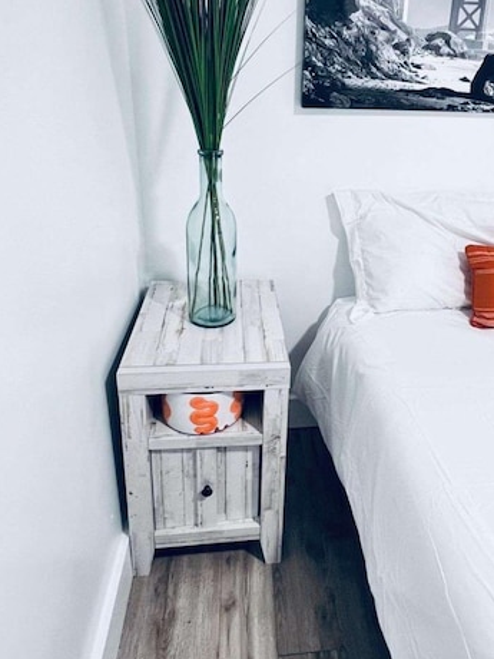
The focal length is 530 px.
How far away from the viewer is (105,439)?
1424 mm

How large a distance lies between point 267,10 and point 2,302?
1.15 meters

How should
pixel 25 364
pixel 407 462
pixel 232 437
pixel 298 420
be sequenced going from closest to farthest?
pixel 25 364 < pixel 407 462 < pixel 232 437 < pixel 298 420

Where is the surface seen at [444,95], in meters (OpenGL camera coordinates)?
(0.62, 0.74, -1.51)

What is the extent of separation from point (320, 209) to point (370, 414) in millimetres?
732

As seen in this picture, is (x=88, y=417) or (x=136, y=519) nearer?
(x=88, y=417)

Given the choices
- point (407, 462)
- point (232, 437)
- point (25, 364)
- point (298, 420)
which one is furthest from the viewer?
point (298, 420)

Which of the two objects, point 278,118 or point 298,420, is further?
point 298,420

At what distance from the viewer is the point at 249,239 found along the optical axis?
1.75 metres

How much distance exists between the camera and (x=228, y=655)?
144cm

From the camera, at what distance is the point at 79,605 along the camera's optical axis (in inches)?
48.2

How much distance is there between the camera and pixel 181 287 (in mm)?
1755

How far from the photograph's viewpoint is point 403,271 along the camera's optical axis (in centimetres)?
159

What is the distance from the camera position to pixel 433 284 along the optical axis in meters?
1.60

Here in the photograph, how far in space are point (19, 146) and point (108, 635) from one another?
1.11 metres

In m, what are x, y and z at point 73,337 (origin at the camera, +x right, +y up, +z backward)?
(-0.34, 0.00, -1.11)

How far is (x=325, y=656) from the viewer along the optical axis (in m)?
1.41

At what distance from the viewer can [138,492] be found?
1.50 metres

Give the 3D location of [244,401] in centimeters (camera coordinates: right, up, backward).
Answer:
(0, -18, -153)

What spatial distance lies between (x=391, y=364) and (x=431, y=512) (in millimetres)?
443

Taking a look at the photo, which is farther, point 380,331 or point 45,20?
point 380,331

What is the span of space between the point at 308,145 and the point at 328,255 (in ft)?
1.28

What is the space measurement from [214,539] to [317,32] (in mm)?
1464
